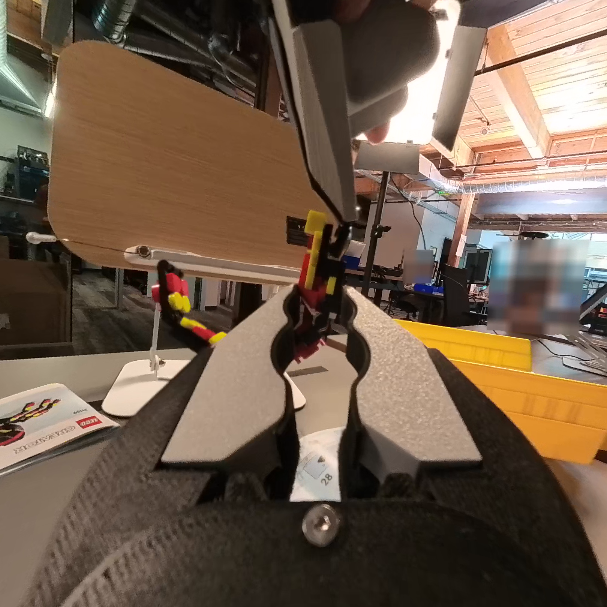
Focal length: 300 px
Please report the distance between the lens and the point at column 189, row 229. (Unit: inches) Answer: Close to 14.4 in.
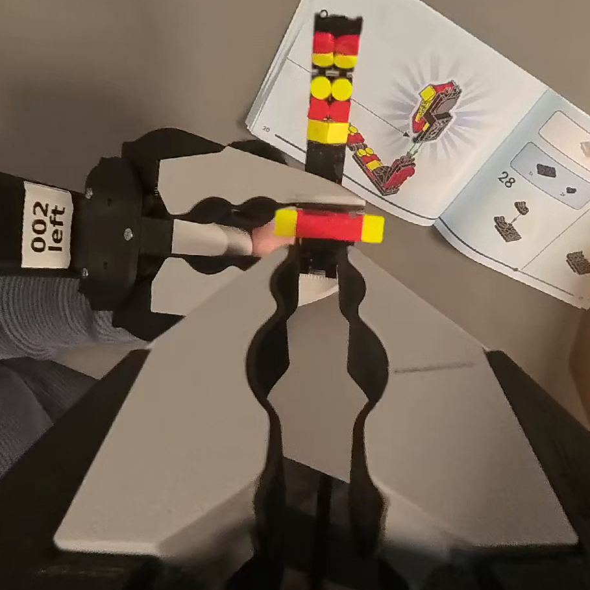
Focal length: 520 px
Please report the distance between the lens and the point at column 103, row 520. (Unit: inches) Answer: Close to 2.7 in.
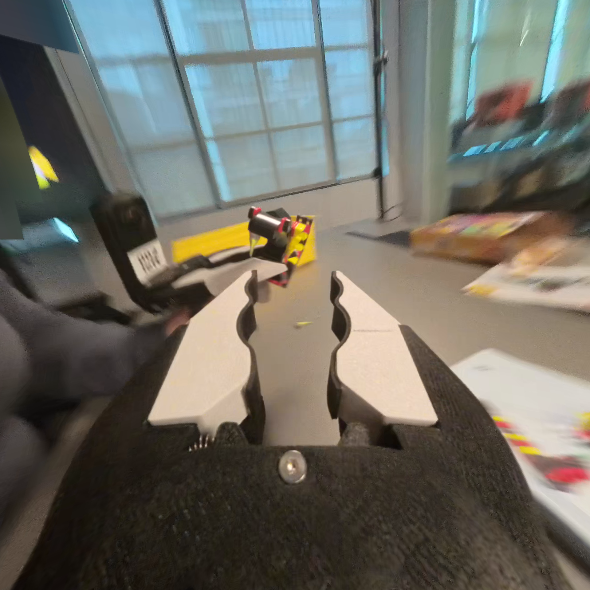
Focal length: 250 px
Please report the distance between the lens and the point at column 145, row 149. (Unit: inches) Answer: Close to 97.8 in.
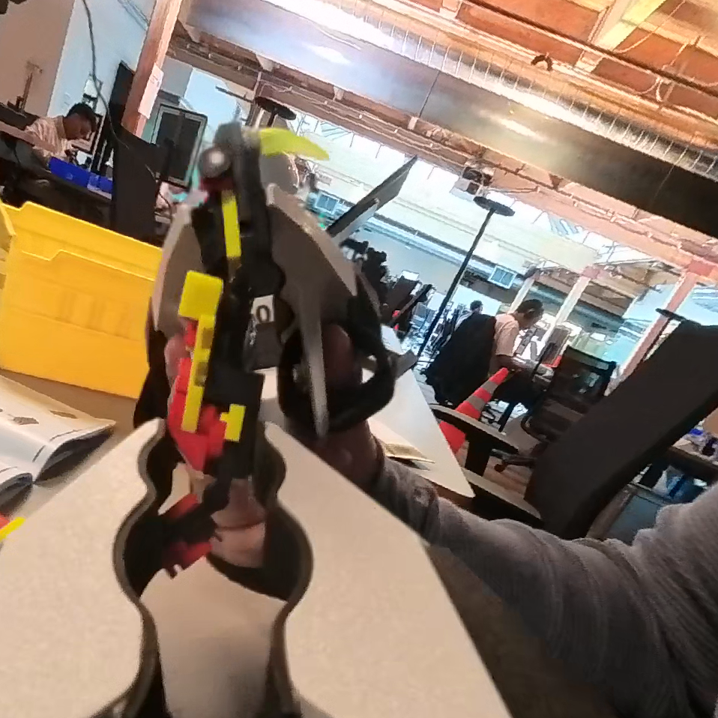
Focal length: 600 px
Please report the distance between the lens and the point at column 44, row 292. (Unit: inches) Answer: Close to 16.5 in.
